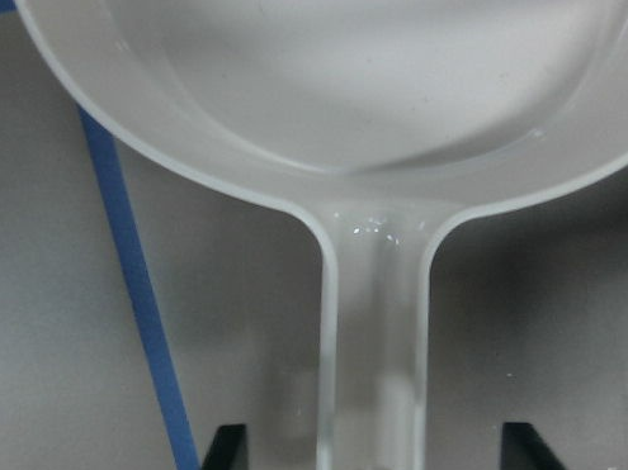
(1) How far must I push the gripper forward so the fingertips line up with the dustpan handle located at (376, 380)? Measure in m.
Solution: 0.018m
